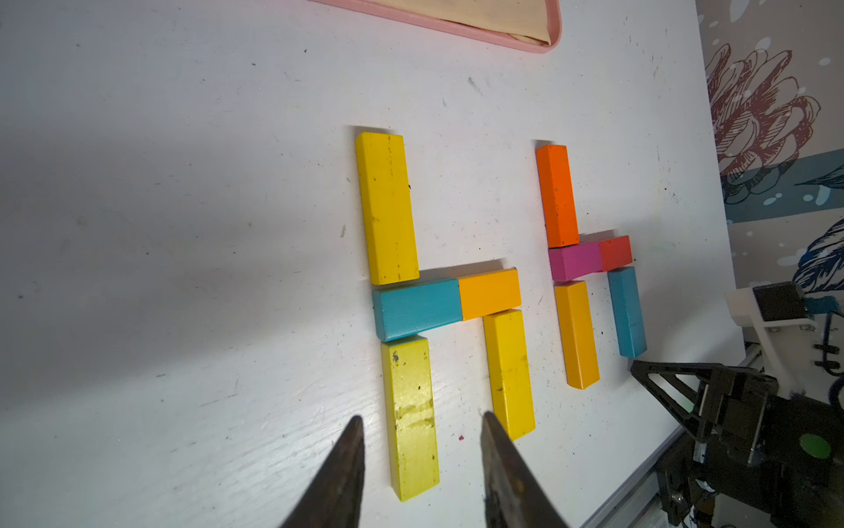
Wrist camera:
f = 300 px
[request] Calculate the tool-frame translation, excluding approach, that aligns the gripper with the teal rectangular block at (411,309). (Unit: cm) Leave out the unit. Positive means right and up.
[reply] [-0.5, -2.6]
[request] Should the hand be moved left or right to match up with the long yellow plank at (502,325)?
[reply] right
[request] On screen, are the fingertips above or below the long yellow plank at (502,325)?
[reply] below
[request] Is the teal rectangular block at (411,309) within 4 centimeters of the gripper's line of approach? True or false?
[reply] true
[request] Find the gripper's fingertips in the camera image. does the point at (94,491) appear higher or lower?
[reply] lower
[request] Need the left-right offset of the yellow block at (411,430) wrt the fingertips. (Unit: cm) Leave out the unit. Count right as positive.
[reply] -0.5
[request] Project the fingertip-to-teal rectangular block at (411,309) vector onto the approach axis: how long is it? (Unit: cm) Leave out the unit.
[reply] 9.5
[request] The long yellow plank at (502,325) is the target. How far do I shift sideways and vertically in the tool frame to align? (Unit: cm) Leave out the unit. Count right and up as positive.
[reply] [6.4, -5.8]
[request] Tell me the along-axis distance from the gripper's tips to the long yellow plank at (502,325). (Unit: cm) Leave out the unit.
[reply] 12.0
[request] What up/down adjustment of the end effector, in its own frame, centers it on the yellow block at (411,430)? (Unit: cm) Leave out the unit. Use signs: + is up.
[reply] -8.7
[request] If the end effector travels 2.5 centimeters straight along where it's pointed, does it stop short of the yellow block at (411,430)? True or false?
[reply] true
